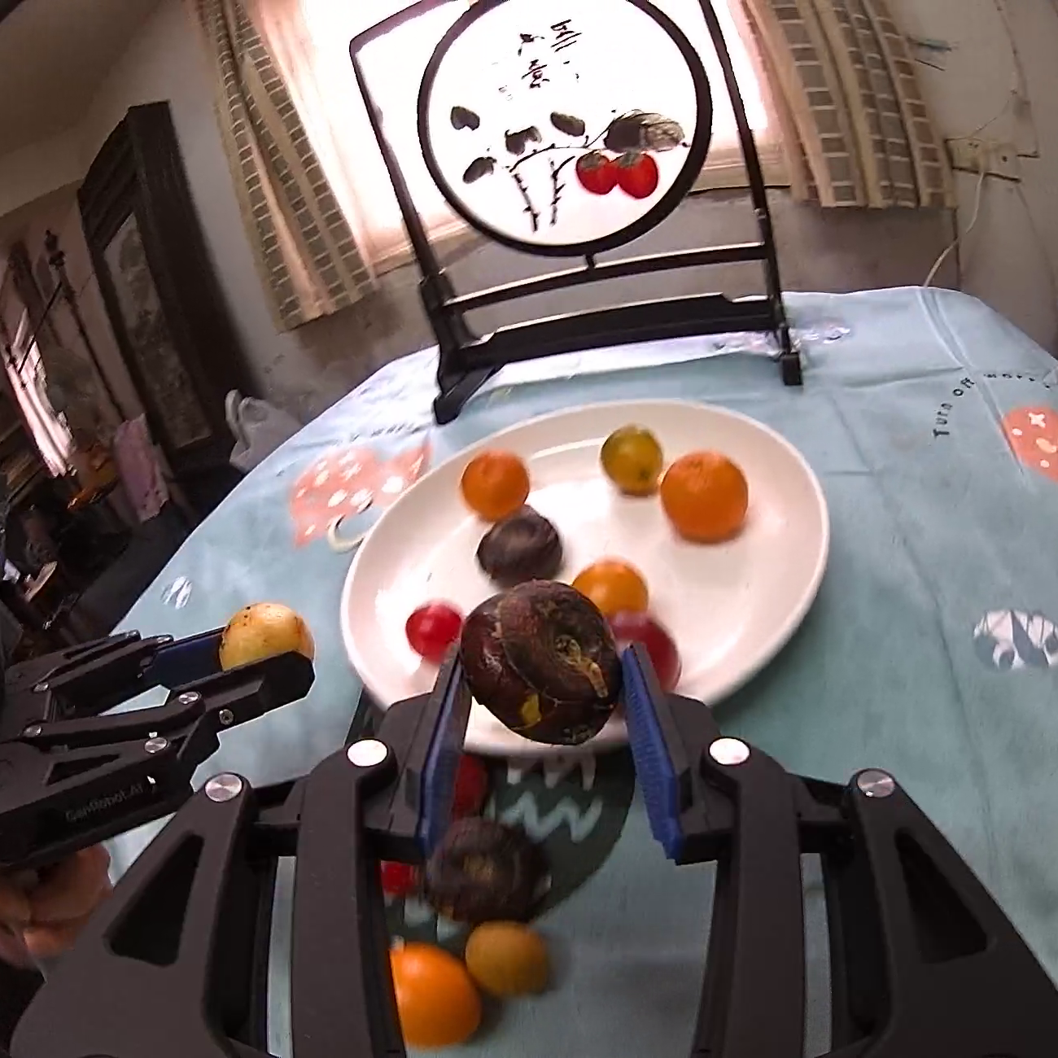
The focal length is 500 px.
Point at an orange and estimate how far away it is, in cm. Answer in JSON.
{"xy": [703, 487], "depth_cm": 23.6}
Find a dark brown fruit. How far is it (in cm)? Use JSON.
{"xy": [540, 659], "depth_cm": 10.8}
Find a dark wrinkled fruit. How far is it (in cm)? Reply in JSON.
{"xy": [522, 548], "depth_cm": 25.3}
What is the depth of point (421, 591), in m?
0.28
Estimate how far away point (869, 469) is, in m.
0.26
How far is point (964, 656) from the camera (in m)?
0.15
